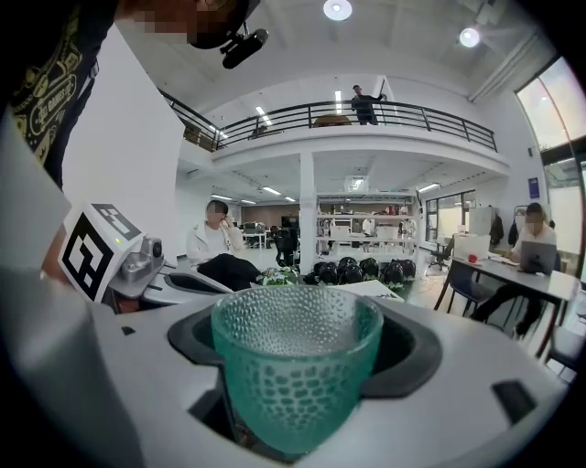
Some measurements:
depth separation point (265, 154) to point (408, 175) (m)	0.80
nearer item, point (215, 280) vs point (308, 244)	point (215, 280)
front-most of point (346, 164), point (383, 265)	point (383, 265)
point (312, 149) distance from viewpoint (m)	2.36
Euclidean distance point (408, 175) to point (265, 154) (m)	4.20
